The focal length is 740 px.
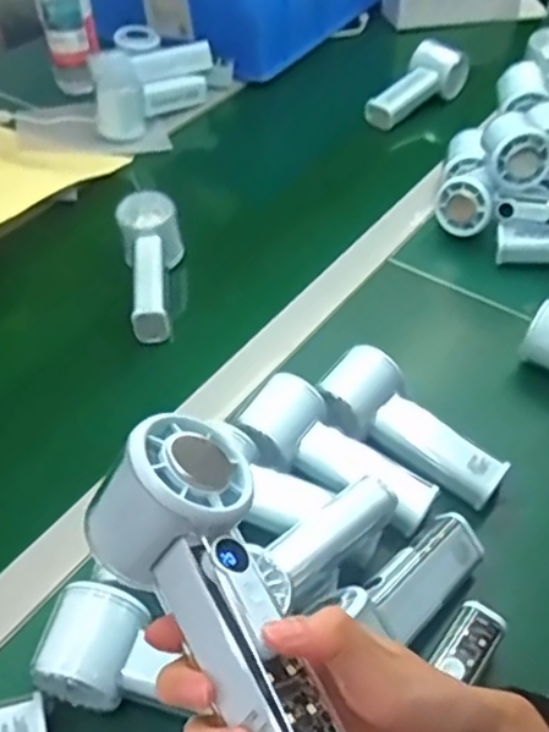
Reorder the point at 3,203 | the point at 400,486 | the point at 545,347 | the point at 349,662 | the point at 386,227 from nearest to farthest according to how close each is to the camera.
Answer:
1. the point at 349,662
2. the point at 400,486
3. the point at 545,347
4. the point at 3,203
5. the point at 386,227

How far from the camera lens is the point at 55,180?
0.81m

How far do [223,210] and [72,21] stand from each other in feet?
1.14

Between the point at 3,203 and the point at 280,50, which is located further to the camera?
the point at 280,50

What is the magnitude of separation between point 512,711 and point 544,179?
572 millimetres

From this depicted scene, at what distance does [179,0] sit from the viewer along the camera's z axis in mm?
1047

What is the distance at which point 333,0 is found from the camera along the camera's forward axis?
1.11 meters

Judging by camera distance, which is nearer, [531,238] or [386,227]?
[531,238]

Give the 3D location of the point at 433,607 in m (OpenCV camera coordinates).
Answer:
(0.100, 0.153, 0.459)

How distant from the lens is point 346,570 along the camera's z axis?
19.42 inches

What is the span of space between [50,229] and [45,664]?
59.6 cm

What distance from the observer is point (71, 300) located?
0.92 metres

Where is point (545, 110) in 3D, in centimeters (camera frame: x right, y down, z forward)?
(27.9, -26.2, 78.6)

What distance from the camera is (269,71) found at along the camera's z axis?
1053mm

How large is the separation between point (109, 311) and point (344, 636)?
729 millimetres

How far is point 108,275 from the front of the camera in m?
0.92

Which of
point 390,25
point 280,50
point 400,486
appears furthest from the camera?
point 390,25

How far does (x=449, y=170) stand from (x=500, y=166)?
0.319 feet

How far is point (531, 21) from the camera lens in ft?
4.11

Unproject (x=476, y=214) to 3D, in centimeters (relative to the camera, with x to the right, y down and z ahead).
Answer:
(20.0, -14.9, 74.8)

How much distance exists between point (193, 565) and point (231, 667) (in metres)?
0.04

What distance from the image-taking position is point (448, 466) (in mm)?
540
